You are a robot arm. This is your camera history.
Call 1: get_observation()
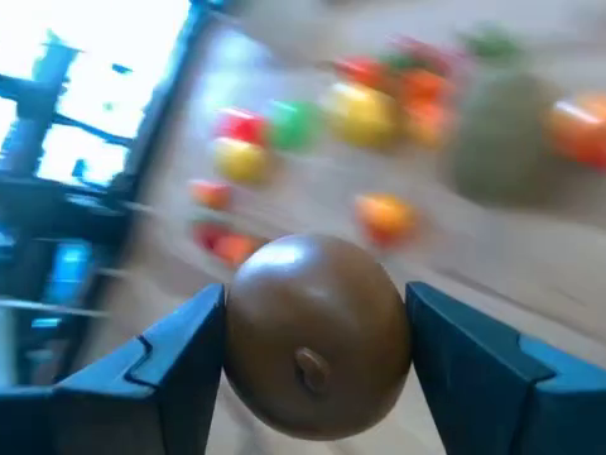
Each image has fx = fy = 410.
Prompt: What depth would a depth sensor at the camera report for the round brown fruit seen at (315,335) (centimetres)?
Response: About 8.7 centimetres.

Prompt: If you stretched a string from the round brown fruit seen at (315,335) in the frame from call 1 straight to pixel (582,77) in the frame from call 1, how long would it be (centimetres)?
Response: About 21.6 centimetres.

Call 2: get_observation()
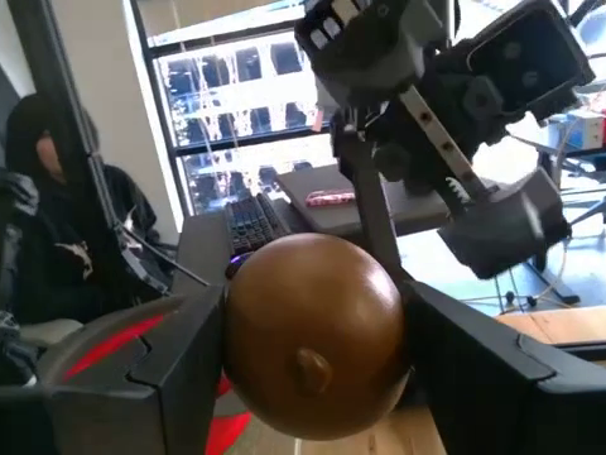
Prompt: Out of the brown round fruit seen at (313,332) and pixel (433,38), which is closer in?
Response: The brown round fruit seen at (313,332).

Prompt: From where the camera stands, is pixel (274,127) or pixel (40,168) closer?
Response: Pixel (40,168).

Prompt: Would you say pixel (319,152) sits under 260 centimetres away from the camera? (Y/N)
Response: N.

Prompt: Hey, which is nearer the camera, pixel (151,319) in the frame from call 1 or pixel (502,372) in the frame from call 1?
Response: Pixel (502,372) in the frame from call 1.

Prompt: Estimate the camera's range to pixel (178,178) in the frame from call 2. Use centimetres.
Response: About 360.4 centimetres.

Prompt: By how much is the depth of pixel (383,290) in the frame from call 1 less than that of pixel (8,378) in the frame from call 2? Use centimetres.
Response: 52.0 centimetres.

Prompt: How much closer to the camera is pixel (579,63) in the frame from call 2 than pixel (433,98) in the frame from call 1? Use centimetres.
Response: 4.2 centimetres.

